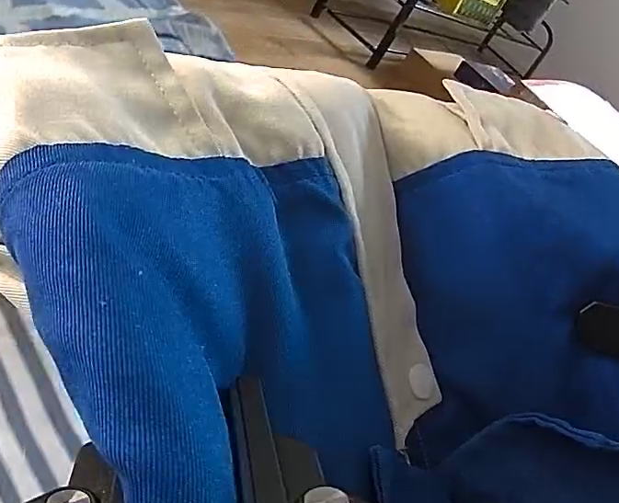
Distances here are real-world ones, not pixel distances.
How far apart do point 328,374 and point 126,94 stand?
3.61 inches

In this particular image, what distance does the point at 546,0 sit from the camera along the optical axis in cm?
239.6

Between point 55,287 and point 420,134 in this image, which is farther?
point 420,134

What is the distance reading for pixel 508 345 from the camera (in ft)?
0.631

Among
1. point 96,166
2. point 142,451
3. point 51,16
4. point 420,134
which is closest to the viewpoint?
point 142,451

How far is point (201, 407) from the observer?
91 mm

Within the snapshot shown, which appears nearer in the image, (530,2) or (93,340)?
(93,340)

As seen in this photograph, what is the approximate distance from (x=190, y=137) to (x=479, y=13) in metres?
2.535

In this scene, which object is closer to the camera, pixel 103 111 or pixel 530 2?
pixel 103 111

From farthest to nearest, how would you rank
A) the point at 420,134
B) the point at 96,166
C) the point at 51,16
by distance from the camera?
the point at 51,16
the point at 420,134
the point at 96,166

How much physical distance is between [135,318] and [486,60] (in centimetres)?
340.9

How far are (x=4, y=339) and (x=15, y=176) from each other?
0.239 metres

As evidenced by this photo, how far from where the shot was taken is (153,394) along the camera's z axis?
84 millimetres

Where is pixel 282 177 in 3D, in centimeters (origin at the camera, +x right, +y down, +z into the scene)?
(-0.7, -2.1, 16.0)

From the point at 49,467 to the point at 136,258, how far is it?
22.2cm

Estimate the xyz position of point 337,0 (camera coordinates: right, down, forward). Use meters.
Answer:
(0.151, -1.047, 2.224)

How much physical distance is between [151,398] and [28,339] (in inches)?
10.33

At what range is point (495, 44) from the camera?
10.707 ft

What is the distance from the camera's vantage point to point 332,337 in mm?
158

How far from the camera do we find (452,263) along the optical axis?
0.199 metres

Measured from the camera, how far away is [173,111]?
136mm

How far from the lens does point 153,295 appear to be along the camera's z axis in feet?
0.320

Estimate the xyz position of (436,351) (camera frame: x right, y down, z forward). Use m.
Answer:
(0.046, 0.035, 0.199)
